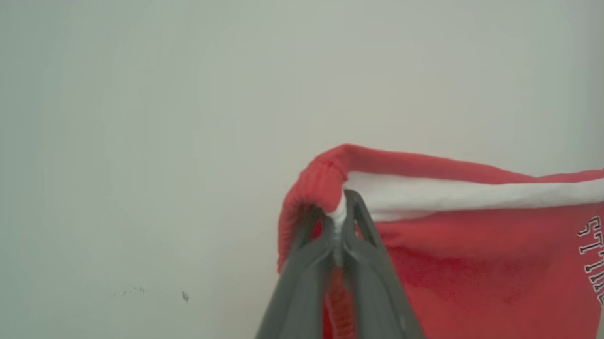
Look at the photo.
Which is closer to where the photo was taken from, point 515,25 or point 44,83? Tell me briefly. Point 44,83.
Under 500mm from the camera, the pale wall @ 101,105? Yes
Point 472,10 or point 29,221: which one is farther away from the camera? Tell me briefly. Point 472,10 lies farther out.
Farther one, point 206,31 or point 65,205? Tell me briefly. Farther: point 206,31
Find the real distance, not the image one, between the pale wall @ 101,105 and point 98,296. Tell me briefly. I get 137mm.
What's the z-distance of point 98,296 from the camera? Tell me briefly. That's 229mm.
